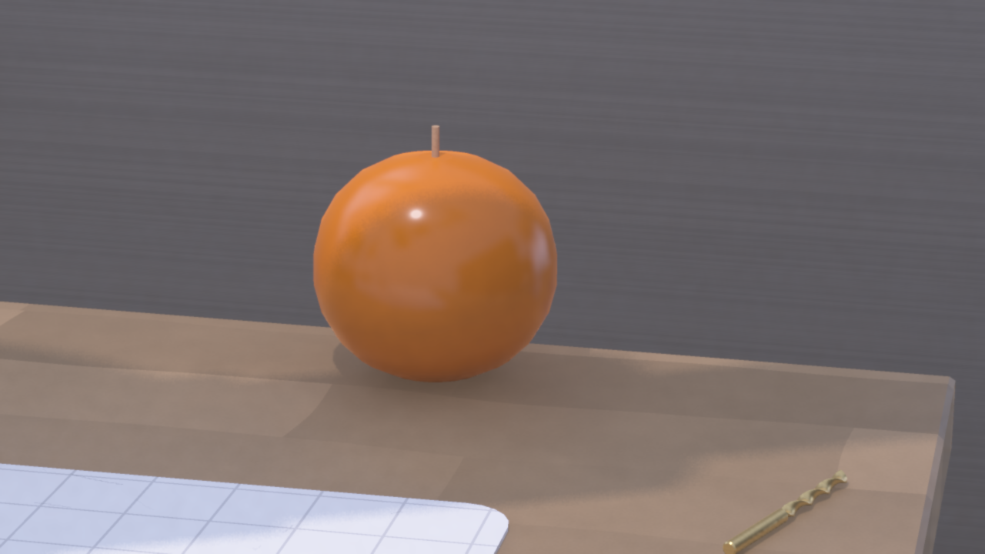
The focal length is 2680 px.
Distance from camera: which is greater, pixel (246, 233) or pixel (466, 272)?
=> Pixel (246, 233) is further.
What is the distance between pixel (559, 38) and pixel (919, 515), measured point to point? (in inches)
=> approx 13.6 inches
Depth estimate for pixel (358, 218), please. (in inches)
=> Its depth is about 33.9 inches.
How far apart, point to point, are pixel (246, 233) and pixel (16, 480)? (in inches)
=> Somewhere around 13.2 inches.
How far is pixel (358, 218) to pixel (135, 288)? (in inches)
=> Estimated: 11.9 inches.
